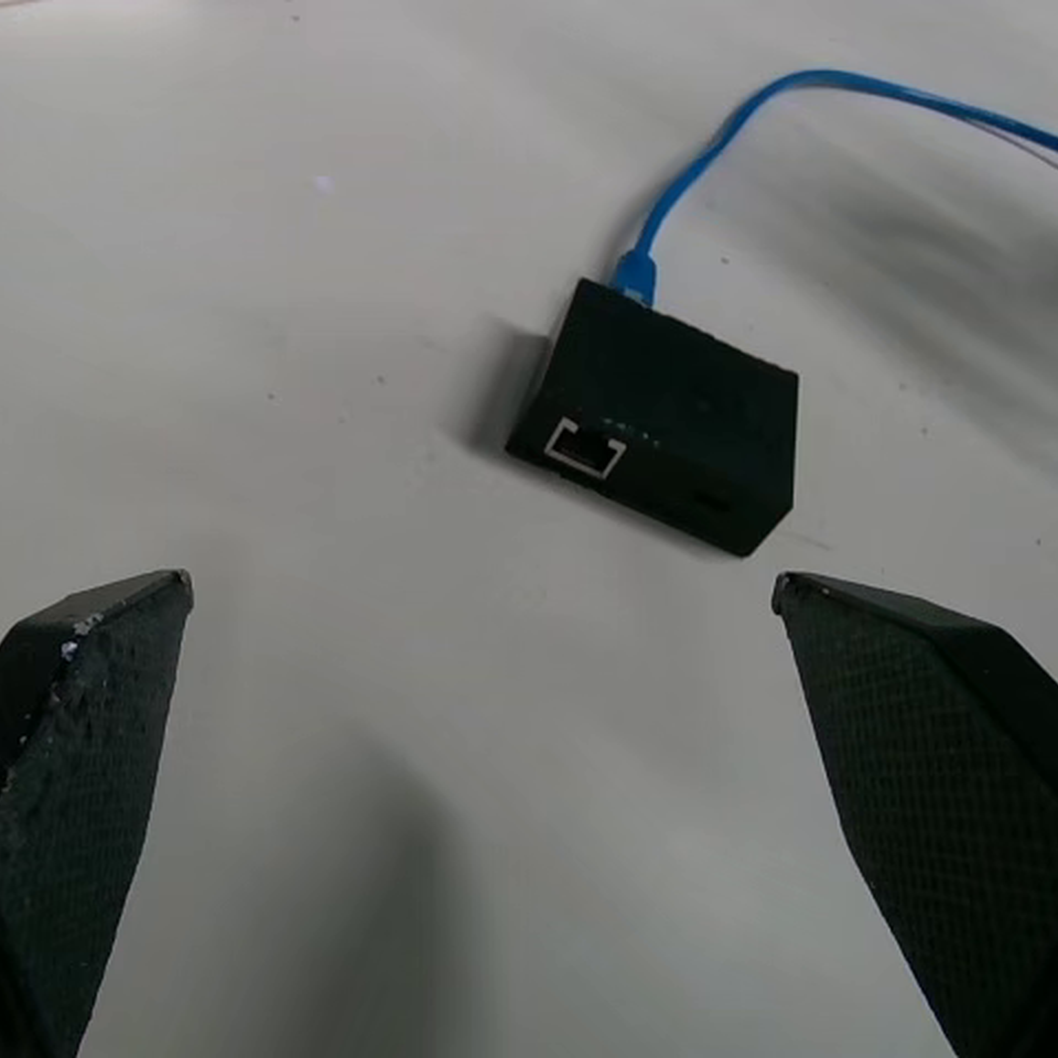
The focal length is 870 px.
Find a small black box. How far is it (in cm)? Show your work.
Location: (649, 413)
Opposite edges: (547, 365), (792, 476)
Apparent span = √((792 − 547)² + (476 − 365)²) = 269 px
True span ≈ 5.2 cm
Depth = focal length × true span ÷ apparent span = 870 × 5.2 ÷ 269 = 16.8 cm
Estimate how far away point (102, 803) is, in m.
0.074
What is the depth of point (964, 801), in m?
0.068
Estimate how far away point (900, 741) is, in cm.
7.7
